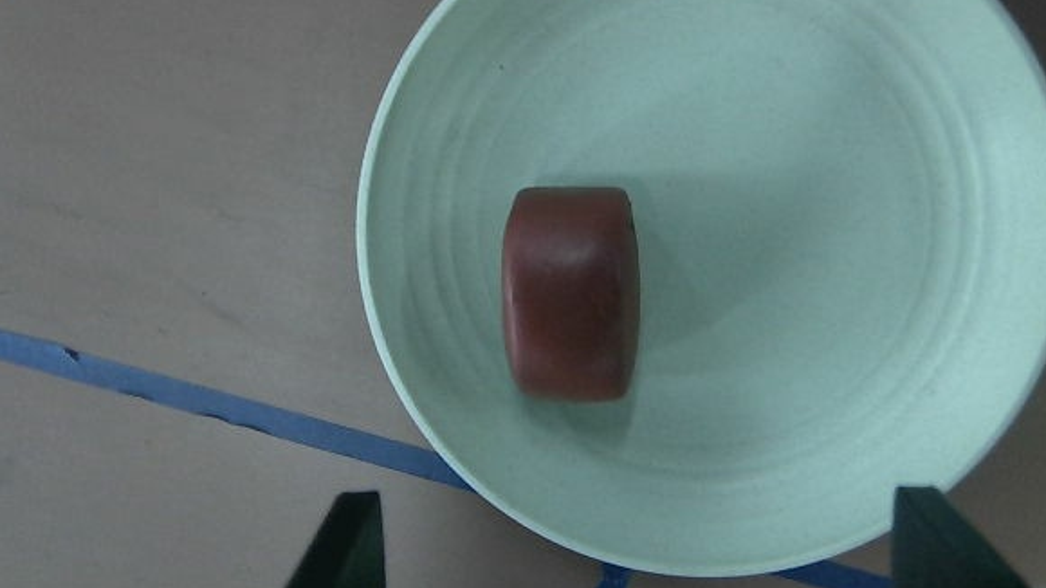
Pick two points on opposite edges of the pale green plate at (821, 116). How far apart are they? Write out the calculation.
True size ≈ 19.7 cm
Edge pixels: (420, 424), (1011, 20)
Size in pixels = √((1011 - 420)² + (424 - 20)²) = 716 px
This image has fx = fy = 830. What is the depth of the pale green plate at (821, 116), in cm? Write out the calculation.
Depth = focal length × true size / size in pixels = 830 × 19.7 / 716 = 22.8 cm
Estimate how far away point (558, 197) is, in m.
0.233
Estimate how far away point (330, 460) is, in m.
0.274
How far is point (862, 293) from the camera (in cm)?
25.6
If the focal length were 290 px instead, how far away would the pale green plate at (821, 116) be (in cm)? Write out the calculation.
Depth = focal length × true size / size in pixels = 290 × 19.7 / 716 = 8.0 cm
